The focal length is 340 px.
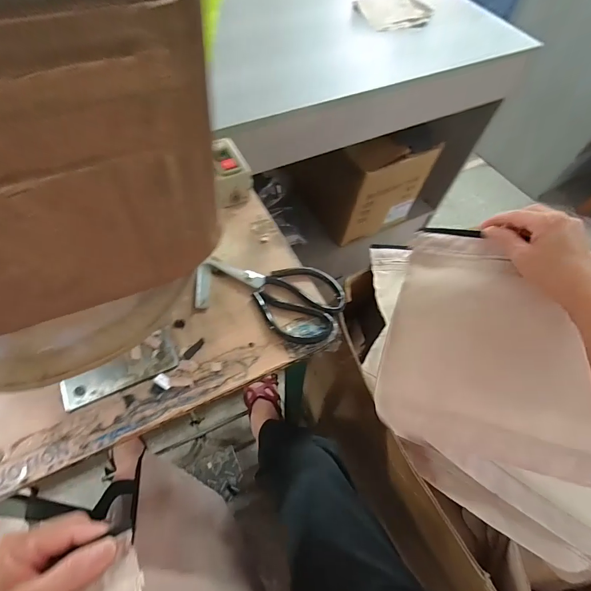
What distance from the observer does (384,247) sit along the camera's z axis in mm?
680

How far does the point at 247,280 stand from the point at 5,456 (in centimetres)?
30.5

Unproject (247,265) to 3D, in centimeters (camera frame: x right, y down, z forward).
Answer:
(-6.6, -3.9, 45.5)

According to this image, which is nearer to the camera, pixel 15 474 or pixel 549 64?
pixel 15 474

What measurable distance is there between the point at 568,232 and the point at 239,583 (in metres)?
0.623

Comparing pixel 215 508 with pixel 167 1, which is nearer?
pixel 167 1

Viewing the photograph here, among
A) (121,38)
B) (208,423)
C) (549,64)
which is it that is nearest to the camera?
(121,38)

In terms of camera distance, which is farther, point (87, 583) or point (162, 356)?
point (162, 356)

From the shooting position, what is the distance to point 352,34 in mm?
849

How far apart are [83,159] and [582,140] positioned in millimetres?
1786

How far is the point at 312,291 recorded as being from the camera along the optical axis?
0.442m

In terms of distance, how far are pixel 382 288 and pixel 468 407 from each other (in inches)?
10.77

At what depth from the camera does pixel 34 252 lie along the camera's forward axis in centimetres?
14.9

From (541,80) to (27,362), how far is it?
5.882ft

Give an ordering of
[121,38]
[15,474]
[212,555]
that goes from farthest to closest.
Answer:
[212,555], [15,474], [121,38]

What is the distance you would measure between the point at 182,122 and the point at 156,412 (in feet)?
0.979

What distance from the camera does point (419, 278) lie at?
1.513 ft

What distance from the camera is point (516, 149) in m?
1.537

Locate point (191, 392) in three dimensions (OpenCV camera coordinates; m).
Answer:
(-0.114, 0.106, 0.360)

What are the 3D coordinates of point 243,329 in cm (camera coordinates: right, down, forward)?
(-6.4, 4.2, 40.5)

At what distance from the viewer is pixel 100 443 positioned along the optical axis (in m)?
0.322

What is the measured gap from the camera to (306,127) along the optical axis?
0.718 metres

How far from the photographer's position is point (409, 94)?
821 millimetres
